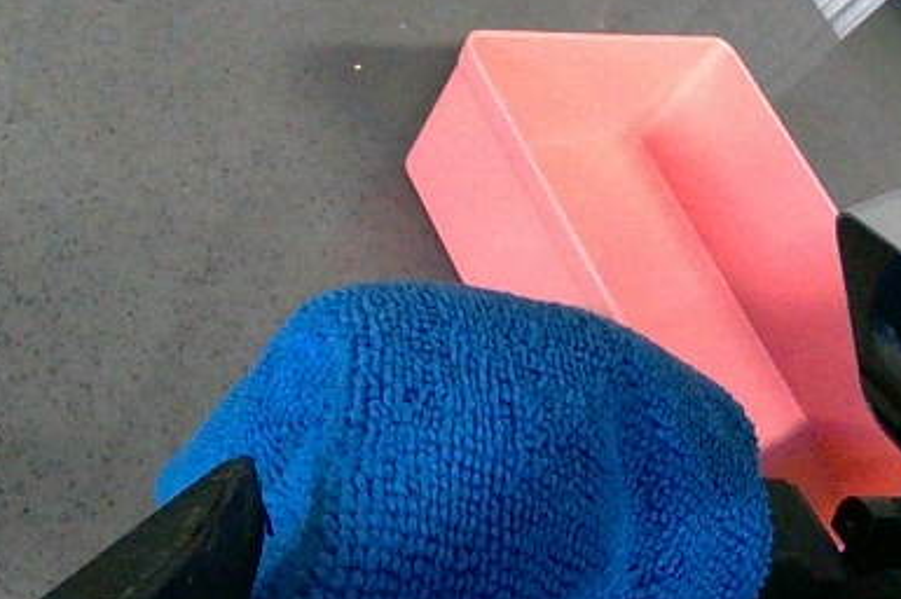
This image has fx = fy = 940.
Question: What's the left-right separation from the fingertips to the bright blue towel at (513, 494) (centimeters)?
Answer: 1.3 centimeters to the left, more or less.

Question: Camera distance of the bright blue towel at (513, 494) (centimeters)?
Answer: About 10.5 centimeters from the camera.

